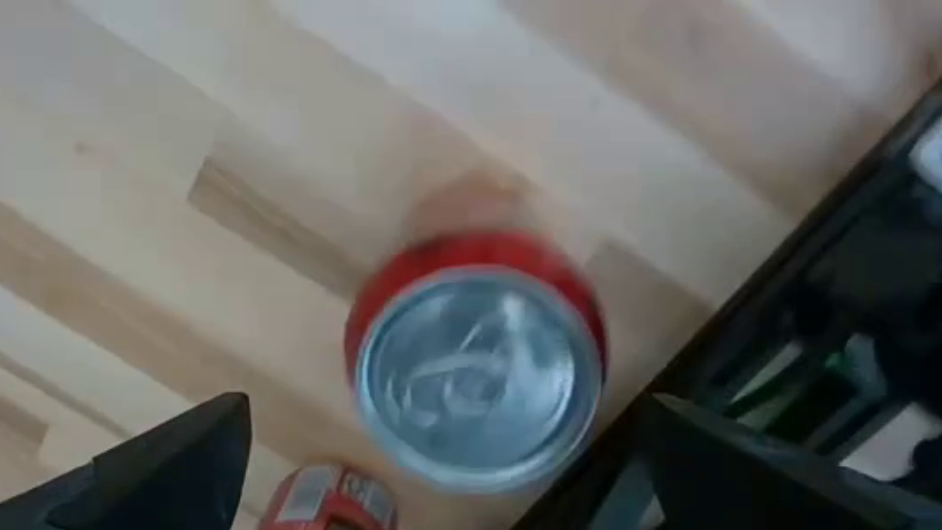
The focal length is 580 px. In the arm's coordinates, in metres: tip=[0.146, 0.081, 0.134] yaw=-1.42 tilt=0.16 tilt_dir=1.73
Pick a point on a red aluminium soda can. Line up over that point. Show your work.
Red aluminium soda can: pixel (479, 368)
Going straight down, the gripper lands at: (450, 377)
Gap right in the image ≈ 0.006 m
Gap up in the image ≈ 0.002 m
Image right, in the arm's axes = (cos(yaw), sin(yaw)) = (cos(-1.42), sin(-1.42)) = (0.150, -0.989)
Image up, in the arm's axes = (-sin(yaw), cos(yaw)) = (0.989, 0.150)
Move = gap right × image right + gap up × image up = 0.006 × (0.150, -0.989) + 0.002 × (0.989, 0.150) = (0.003, -0.006) m
Target = tip + move = (0.146, 0.081) + (0.003, -0.006) = (0.149, 0.075) m
Distance to move = √(0.003² + (-0.006)²) = 0.007 m
Lined up before moving (within 0.02 m)? 0.007 < 0.02, so yes
